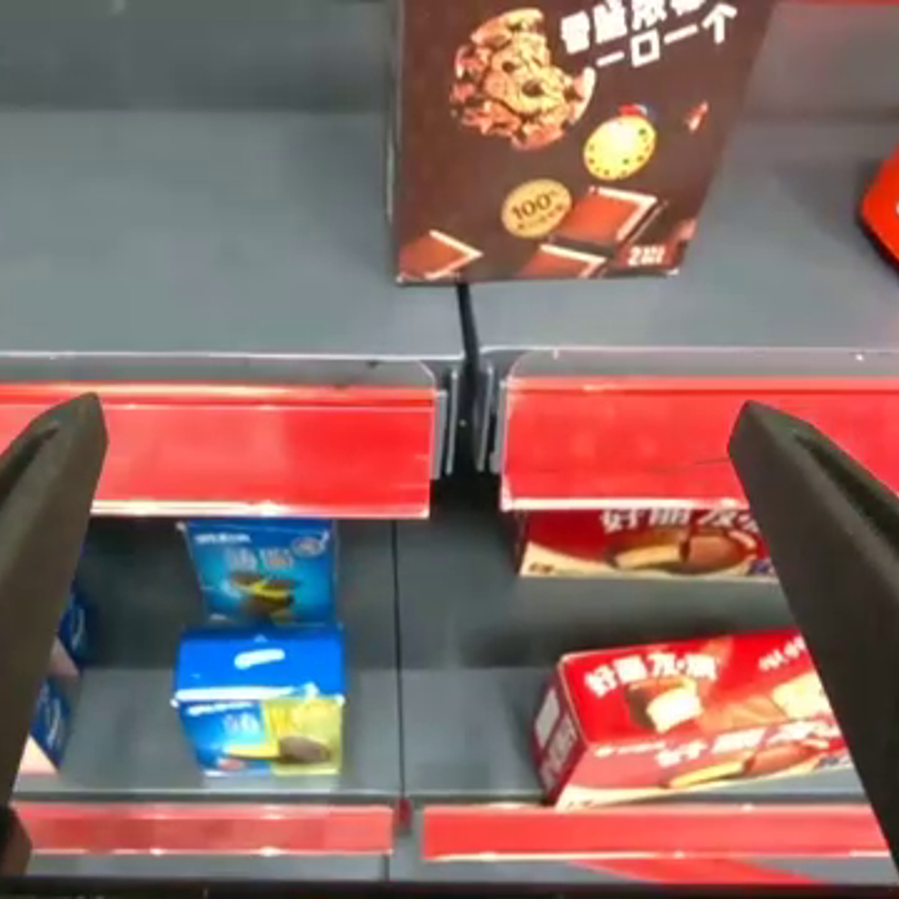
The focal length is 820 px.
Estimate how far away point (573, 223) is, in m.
0.239
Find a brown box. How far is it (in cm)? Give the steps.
Position in the image: (565, 96)
Edge pixels: (395, 141), (725, 141)
Apparent span = 725 - 395 = 330 px
Physical span ≈ 9.0 cm
Depth = focal length × physical span / apparent span = 820 × 9.0 / 330 = 22.4 cm
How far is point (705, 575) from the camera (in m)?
0.649
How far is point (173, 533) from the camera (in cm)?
66.2
